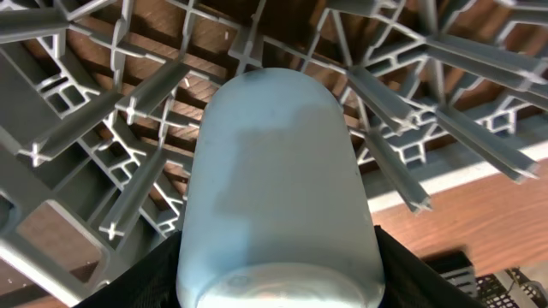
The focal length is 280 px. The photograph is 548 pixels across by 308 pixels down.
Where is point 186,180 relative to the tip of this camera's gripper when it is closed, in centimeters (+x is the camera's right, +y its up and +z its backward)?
(-7.5, 1.0, -15.2)

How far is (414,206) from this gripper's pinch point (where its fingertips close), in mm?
95

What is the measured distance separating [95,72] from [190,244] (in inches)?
6.97

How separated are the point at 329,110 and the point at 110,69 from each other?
0.167 m

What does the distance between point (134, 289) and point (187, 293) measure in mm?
14

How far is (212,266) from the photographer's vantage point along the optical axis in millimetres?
66

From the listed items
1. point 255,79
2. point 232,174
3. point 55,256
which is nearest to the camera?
point 232,174

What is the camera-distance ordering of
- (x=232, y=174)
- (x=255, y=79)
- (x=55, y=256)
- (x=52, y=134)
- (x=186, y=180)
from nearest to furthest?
(x=232, y=174), (x=255, y=79), (x=52, y=134), (x=186, y=180), (x=55, y=256)

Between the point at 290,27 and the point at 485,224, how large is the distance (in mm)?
284

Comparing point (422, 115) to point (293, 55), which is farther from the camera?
point (422, 115)

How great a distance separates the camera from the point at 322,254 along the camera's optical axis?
0.066m

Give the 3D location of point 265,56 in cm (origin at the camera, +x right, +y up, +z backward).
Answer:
(-0.4, 6.5, -18.8)

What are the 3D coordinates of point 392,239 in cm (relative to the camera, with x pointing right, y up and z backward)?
(3.7, -2.6, -8.5)

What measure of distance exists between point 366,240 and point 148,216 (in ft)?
0.726

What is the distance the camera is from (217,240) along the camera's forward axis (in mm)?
69

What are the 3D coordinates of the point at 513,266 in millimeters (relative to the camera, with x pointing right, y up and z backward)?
(285, -134, -324)

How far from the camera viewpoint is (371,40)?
18.1 cm

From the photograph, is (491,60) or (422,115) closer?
(491,60)

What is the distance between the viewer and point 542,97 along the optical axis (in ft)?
0.578

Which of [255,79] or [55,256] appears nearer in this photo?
[255,79]

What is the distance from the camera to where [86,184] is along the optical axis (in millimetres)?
207

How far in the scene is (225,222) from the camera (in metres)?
0.071

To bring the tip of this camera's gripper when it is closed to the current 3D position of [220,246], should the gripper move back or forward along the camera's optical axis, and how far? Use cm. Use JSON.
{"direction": "back", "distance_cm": 2.8}

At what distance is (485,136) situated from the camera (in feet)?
0.540

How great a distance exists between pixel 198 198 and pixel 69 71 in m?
0.166

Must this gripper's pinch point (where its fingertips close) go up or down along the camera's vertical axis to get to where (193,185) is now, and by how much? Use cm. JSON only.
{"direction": "up", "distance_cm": 2.5}

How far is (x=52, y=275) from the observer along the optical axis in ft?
0.526
